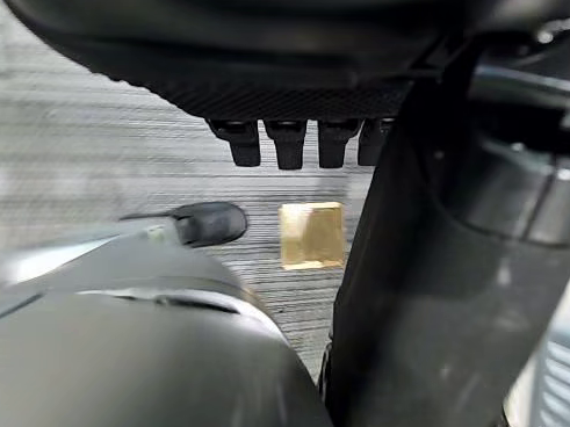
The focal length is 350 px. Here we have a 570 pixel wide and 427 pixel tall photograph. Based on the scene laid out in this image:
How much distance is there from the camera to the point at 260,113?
0.09m

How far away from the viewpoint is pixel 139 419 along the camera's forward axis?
76 mm

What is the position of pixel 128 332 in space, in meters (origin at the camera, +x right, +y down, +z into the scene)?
(-0.045, 0.034, 0.106)

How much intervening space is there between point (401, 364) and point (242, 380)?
0.04 meters

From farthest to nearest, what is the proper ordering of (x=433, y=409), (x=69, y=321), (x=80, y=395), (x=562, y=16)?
(x=69, y=321) → (x=80, y=395) → (x=433, y=409) → (x=562, y=16)

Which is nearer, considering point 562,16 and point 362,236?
point 562,16

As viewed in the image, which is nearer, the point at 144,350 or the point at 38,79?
the point at 144,350

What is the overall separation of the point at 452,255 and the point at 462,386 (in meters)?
0.03

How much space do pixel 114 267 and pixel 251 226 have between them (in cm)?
41.0

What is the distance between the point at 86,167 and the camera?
53.8 cm

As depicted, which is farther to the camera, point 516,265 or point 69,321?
point 69,321

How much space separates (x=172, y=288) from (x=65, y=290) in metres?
0.04

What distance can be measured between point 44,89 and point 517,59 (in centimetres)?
62.3

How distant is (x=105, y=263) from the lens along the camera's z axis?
17.4 centimetres

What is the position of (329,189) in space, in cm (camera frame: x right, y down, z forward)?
(7.6, -4.1, 59.4)

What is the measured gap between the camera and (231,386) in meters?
0.09

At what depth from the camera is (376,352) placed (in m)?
0.06

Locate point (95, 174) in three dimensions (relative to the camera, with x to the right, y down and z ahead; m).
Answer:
(-0.274, -0.057, 0.540)

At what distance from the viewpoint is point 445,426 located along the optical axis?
0.210 feet

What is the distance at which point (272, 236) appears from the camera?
1.916 ft

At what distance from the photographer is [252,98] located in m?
0.07

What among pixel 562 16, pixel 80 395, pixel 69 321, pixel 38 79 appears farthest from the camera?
pixel 38 79

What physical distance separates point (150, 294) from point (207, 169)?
0.45 m
